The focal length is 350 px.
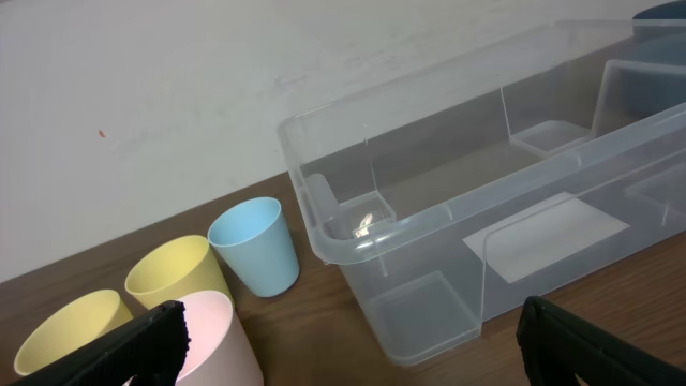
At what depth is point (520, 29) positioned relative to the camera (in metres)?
0.62

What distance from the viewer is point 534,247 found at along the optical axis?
0.24 metres

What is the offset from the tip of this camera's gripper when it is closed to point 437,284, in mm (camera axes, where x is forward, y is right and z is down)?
(125, 59, 24)

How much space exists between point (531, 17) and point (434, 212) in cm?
61.2

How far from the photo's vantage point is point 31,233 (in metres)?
0.56

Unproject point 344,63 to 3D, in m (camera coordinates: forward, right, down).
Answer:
(0.570, -0.002, -0.213)

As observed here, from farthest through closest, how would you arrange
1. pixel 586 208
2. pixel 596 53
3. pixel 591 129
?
pixel 591 129
pixel 596 53
pixel 586 208

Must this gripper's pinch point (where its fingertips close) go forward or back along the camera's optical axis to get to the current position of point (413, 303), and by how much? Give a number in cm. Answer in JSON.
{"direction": "forward", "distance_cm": 12.7}

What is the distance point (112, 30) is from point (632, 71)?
64.0 centimetres

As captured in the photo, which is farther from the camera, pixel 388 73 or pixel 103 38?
pixel 388 73

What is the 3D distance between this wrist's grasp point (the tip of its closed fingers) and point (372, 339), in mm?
213

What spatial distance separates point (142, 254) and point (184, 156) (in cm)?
16.6

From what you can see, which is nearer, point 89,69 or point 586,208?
point 586,208

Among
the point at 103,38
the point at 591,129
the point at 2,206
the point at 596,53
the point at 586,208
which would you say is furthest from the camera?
the point at 2,206

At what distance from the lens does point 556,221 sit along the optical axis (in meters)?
0.23

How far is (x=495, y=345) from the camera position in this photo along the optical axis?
0.25m

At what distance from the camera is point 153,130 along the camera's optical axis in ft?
1.76

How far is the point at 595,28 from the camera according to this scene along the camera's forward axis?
1.278 feet

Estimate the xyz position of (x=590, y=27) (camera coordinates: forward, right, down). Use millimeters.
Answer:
(396, 281, -192)

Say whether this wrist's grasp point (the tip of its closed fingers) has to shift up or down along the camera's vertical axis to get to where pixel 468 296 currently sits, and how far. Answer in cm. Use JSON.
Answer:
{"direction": "down", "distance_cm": 3.7}

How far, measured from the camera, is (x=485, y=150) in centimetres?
48.2

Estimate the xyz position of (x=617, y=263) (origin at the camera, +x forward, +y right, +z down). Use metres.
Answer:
(0.281, 0.222, 0.057)

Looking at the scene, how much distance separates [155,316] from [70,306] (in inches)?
11.81

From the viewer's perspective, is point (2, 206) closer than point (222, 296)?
No

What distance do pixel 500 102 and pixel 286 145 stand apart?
305 millimetres

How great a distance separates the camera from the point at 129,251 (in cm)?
53.7

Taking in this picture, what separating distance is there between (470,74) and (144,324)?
0.46 meters
